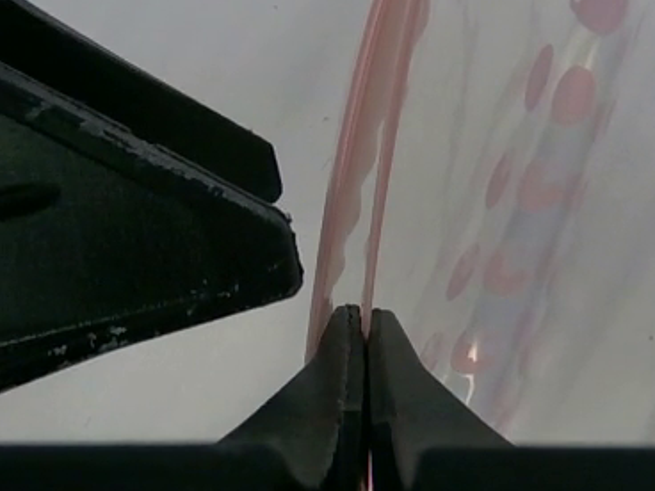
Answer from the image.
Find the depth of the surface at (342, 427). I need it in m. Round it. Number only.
0.09
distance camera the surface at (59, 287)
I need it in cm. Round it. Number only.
10
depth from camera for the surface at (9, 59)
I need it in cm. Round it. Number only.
14
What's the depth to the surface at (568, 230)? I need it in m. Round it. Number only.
0.41
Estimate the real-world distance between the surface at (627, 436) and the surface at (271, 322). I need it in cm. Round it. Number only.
22
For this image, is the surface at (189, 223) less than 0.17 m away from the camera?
Yep.
